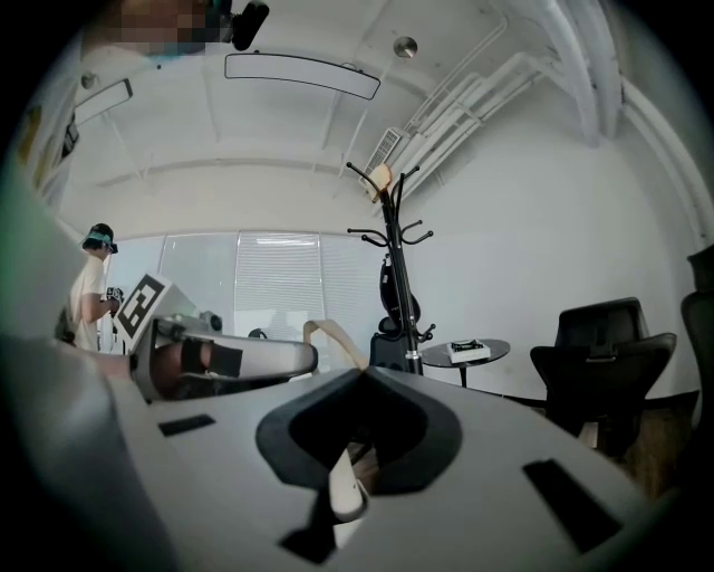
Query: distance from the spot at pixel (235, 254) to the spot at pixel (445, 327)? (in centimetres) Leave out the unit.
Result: 280.3
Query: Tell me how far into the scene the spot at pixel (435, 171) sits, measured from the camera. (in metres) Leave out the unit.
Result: 1.996
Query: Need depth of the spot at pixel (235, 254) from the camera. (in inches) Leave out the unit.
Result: 69.9
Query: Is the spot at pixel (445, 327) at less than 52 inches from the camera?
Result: nope
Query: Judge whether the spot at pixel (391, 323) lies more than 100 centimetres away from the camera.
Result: yep
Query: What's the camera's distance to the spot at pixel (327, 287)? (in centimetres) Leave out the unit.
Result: 212.9
